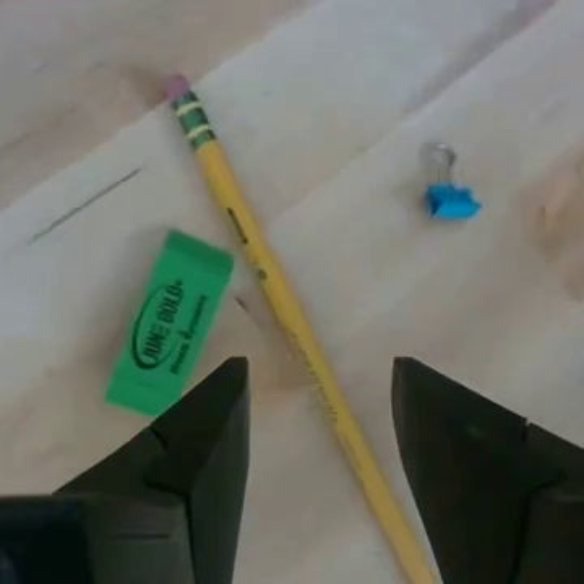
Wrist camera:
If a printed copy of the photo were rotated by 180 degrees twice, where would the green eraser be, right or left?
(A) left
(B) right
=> A
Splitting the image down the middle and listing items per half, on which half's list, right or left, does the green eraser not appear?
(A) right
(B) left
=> A
